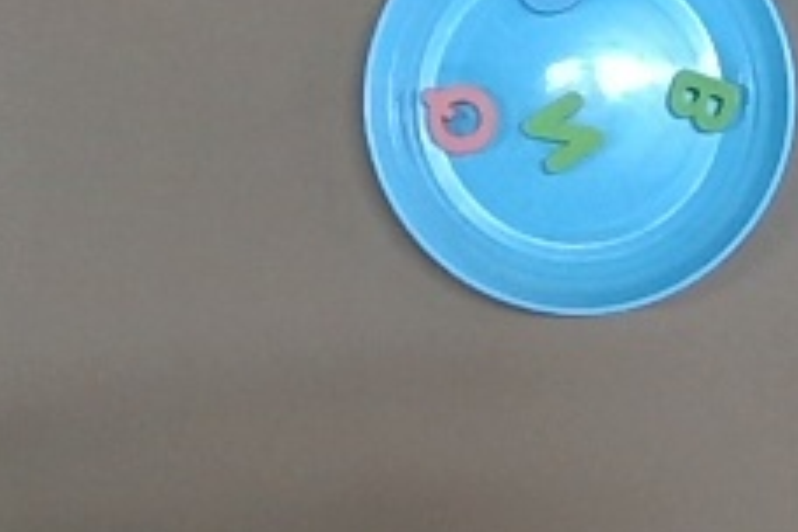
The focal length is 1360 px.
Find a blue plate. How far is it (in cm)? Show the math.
Location: (582, 71)
Endpoints: (365, 99), (792, 99)
Span in the image = 792 - 365 = 427 px
Actual span ≈ 19.9 cm
Depth = focal length · actual span / span in the image = 1360 · 19.9 / 427 = 63.4 cm
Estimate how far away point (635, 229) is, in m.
0.638
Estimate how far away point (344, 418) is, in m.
0.643
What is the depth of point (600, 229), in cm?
63.9
